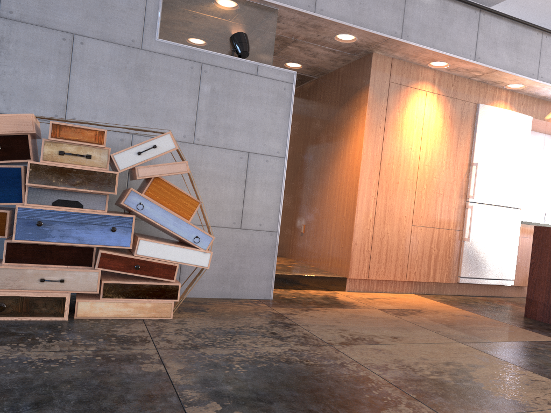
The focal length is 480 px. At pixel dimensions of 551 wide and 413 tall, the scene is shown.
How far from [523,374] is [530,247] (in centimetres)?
410

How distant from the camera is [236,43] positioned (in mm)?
4228

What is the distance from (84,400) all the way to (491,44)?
536 cm

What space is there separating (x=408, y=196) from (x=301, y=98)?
7.87 feet

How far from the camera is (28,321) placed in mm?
2916

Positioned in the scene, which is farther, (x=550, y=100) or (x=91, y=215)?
(x=550, y=100)

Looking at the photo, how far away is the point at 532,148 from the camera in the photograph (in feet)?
23.6

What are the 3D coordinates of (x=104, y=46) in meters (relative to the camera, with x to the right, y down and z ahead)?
(-1.52, -1.35, 3.77)

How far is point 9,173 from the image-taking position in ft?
9.74

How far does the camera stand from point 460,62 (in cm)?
536

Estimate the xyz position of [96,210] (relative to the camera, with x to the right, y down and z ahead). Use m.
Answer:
(-1.33, -0.04, 3.17)

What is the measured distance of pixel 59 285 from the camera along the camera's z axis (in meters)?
3.04

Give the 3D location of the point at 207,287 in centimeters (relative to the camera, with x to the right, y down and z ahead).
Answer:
(-78, 63, 421)

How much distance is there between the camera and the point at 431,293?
5.93m

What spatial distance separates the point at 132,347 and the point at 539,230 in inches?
164

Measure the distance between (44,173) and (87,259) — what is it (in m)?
0.62

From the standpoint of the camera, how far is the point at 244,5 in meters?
4.32

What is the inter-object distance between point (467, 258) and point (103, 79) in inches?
181

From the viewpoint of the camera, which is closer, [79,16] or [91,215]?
[91,215]

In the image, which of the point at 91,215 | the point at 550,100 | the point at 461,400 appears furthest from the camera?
the point at 550,100

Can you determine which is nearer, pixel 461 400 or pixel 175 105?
pixel 461 400

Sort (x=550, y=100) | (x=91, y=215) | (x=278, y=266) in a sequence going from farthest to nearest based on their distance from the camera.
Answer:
(x=550, y=100) → (x=278, y=266) → (x=91, y=215)

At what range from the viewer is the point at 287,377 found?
242 centimetres
